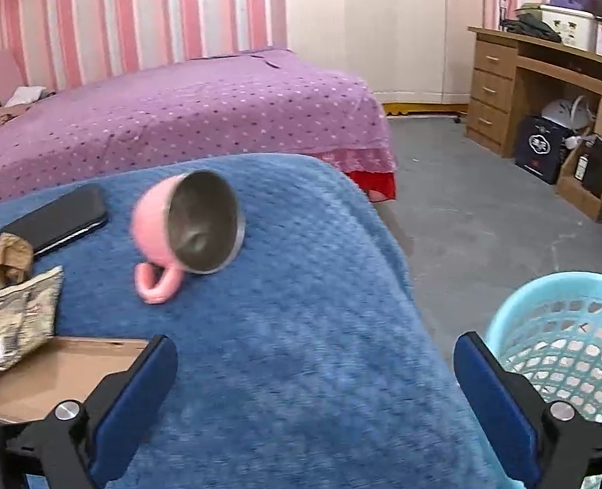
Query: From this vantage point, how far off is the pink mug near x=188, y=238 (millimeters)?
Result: 307 mm from the camera.
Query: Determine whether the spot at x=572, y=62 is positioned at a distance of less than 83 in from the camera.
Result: Yes.
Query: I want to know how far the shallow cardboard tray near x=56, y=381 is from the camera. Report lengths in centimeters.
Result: Roughly 18.5 cm from the viewpoint.
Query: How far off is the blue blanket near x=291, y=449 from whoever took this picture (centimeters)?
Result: 15.6 cm, roughly.
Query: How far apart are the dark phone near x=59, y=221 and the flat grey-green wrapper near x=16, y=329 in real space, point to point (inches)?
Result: They're about 6.3 in apart.
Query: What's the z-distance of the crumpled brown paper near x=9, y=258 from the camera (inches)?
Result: It's 10.0 in away.
